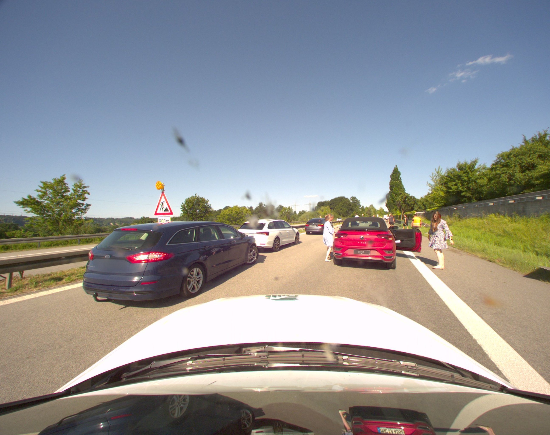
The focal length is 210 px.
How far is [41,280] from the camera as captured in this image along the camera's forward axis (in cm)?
510

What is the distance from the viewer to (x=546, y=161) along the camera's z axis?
13.8 meters

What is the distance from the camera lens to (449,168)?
24.2 metres

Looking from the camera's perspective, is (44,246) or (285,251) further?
(44,246)

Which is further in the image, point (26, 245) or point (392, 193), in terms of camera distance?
point (392, 193)

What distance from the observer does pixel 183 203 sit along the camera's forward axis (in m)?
37.1

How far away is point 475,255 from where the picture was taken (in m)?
7.92

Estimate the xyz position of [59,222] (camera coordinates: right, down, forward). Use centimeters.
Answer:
(-2068, 61, 1938)

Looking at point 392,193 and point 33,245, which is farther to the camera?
point 392,193

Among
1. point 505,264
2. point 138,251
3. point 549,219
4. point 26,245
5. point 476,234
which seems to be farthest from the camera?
point 26,245

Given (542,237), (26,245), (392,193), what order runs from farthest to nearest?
(392,193), (26,245), (542,237)

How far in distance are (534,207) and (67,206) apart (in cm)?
3612

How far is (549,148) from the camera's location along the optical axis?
1409cm

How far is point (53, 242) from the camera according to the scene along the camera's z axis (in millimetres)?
16118

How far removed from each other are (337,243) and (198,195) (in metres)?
37.4

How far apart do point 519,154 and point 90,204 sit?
123ft

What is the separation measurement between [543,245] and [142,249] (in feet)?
45.8

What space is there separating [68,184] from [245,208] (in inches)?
1220

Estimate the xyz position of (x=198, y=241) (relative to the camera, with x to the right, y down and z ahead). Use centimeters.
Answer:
(-170, 53, 435)

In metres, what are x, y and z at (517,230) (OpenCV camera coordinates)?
(12.44, 0.74, 10.72)

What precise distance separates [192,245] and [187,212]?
38049 millimetres

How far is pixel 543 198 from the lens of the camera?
11.1m

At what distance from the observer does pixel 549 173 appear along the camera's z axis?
12.2 meters
